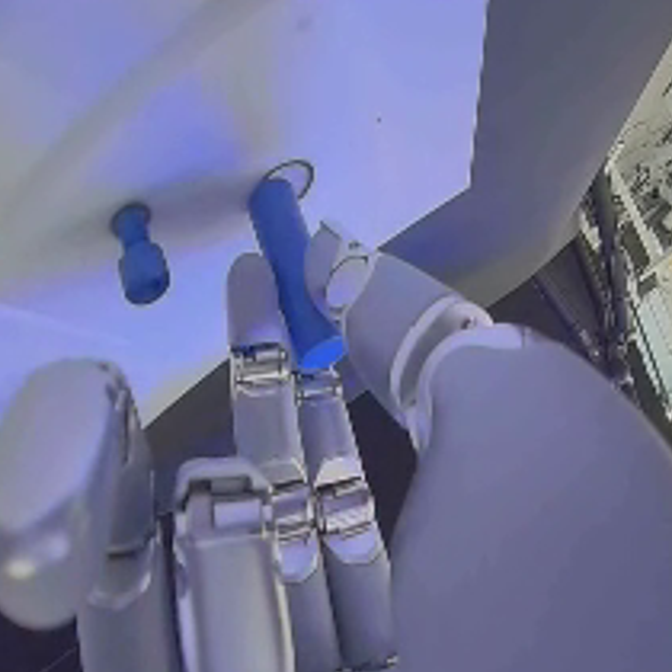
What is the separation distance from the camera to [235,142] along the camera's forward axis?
0.123 metres

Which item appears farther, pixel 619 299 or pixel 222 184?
pixel 619 299

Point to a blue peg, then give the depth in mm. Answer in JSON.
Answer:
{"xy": [139, 251], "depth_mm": 112}

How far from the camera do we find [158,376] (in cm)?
22.1

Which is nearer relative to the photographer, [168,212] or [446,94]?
[168,212]

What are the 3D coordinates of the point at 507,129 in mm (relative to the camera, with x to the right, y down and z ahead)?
(86, -89, 209)

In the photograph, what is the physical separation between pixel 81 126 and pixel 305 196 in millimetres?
88

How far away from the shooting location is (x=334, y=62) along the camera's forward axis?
0.398 feet

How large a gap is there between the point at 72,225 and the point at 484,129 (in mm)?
178

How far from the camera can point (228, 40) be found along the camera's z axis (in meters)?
0.096

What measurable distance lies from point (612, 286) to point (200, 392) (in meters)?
0.590

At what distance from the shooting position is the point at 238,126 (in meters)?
0.119

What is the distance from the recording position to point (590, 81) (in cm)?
20.1

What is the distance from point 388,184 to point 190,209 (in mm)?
96

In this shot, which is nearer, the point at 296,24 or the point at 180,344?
the point at 296,24

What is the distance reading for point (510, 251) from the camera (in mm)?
421

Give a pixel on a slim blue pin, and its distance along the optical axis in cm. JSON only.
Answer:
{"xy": [289, 270], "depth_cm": 13.4}

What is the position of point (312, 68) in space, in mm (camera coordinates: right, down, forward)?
(-8, -61, 118)

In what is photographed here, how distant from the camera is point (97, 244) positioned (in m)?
0.121
